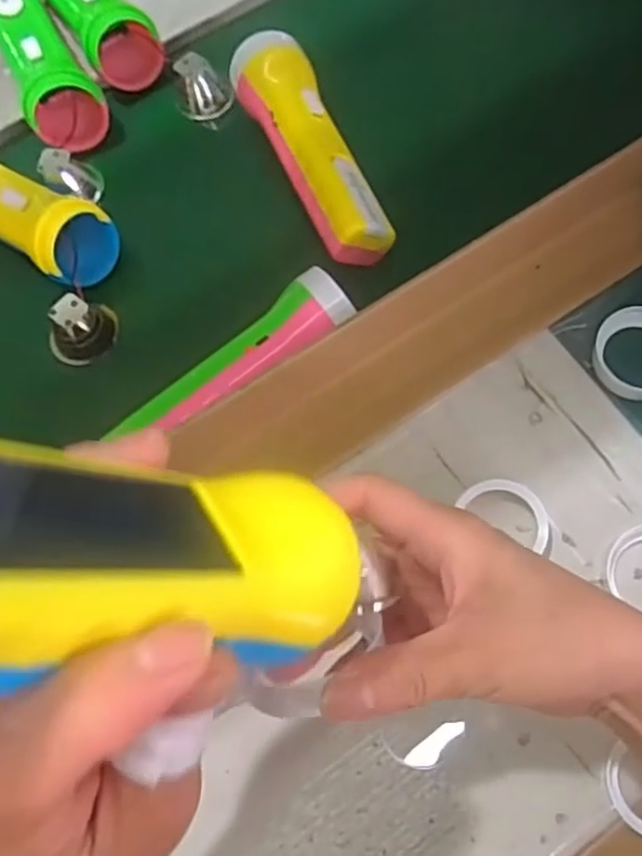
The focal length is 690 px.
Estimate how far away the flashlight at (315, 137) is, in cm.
45.1
